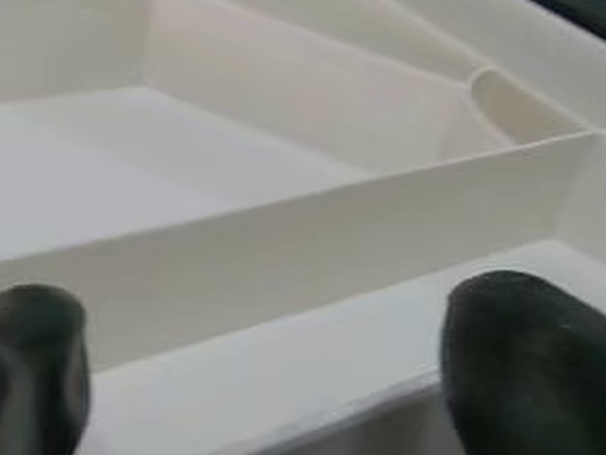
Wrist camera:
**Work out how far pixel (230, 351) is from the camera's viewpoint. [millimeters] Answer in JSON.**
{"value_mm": 153}

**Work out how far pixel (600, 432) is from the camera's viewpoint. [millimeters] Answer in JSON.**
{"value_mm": 73}

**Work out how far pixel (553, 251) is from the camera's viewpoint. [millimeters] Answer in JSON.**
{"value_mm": 206}

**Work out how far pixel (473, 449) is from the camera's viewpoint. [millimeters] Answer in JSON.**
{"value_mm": 95}

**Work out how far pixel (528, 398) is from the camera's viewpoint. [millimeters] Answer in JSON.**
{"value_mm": 83}

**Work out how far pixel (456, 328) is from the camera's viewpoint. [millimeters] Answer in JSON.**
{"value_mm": 102}

